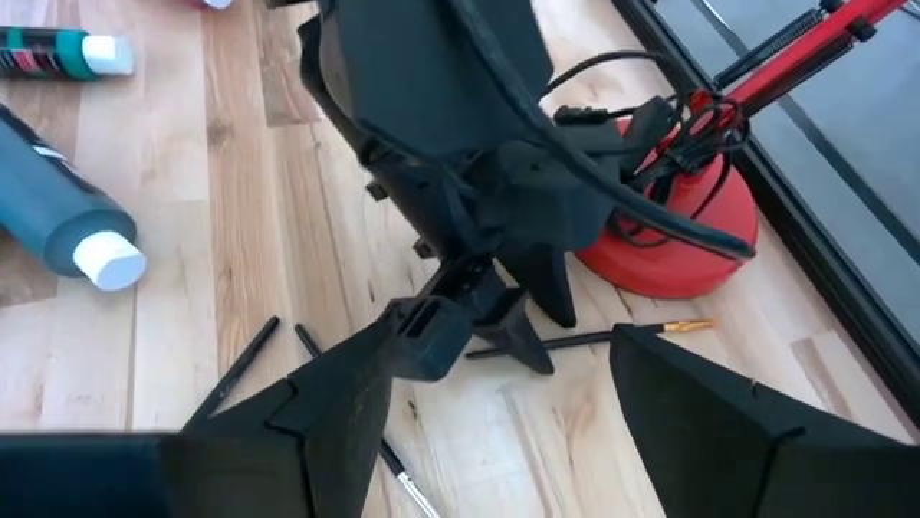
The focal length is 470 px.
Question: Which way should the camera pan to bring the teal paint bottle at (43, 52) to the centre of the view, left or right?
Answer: left

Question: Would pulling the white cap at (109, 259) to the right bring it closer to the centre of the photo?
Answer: yes

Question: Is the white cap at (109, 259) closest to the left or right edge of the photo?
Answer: left

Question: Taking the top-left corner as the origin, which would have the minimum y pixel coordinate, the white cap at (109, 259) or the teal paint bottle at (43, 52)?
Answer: the teal paint bottle

